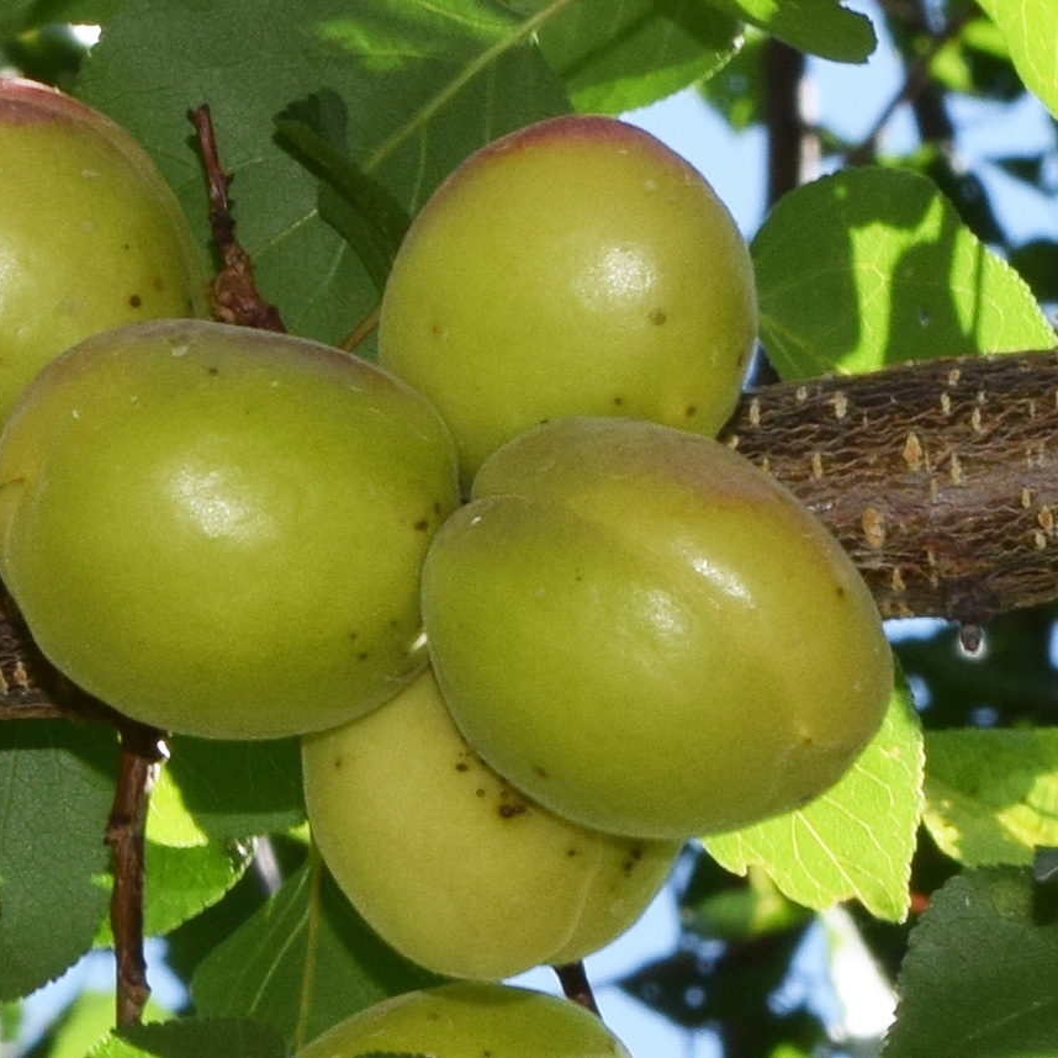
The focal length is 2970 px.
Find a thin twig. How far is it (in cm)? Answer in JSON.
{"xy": [131, 861], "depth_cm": 31.0}
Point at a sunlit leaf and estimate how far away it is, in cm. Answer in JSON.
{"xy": [845, 828], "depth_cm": 34.5}
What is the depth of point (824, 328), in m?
0.382
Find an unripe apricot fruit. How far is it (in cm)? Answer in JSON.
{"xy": [220, 524], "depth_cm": 26.0}
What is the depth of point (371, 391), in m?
0.273
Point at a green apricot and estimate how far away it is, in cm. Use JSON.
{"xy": [652, 630], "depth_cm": 25.6}
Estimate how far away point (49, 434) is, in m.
0.267
